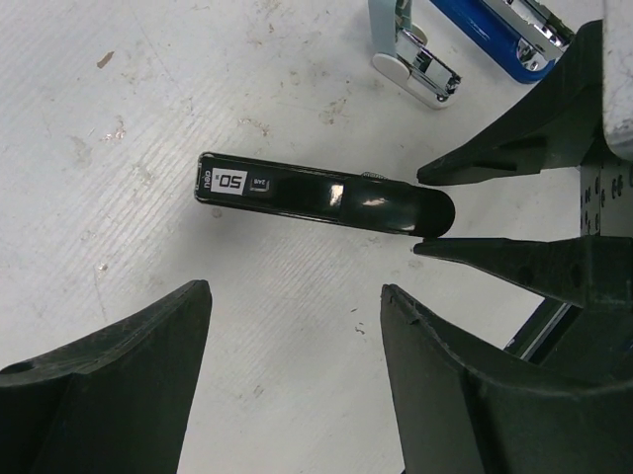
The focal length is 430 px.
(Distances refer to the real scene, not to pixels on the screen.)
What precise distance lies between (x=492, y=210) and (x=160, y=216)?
0.772 feet

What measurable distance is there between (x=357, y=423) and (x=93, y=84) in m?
0.290

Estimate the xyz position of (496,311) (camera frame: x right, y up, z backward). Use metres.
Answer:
(0.140, -0.058, -0.334)

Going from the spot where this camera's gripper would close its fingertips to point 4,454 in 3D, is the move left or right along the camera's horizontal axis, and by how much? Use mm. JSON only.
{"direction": "left", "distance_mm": 33}

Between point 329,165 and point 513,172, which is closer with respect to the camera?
point 513,172

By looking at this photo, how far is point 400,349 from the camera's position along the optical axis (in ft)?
0.382

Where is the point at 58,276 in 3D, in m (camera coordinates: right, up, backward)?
(-0.158, -0.024, -0.257)

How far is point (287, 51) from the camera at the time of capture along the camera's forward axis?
272mm

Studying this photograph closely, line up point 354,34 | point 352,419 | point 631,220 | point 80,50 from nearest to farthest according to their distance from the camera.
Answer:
point 631,220, point 80,50, point 354,34, point 352,419

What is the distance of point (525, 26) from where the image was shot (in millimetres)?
278

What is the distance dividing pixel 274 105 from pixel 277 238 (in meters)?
0.086

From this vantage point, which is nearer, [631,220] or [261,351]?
[631,220]

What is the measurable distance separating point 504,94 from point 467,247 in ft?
0.557

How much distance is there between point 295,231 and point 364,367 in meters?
0.115

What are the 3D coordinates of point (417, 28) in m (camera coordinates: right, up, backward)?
(0.065, 0.135, -0.277)

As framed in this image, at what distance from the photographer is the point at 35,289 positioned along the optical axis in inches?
10.04

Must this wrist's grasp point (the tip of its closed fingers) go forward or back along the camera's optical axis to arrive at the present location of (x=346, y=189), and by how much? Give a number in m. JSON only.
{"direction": "forward", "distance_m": 0.086}

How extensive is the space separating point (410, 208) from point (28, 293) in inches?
9.17

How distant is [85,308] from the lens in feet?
0.864

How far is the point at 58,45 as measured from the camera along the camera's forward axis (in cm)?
24.1

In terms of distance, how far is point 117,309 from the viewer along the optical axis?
26.8 centimetres

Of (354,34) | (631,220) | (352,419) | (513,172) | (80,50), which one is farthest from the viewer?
(352,419)

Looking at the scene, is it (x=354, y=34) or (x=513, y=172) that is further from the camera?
(x=354, y=34)

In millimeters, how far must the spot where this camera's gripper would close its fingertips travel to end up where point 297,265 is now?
143

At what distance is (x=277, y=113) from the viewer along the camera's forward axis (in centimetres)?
27.5

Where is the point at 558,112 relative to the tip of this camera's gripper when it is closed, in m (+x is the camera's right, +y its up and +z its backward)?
(0.092, 0.062, -0.001)

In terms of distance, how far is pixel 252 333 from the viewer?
0.291m
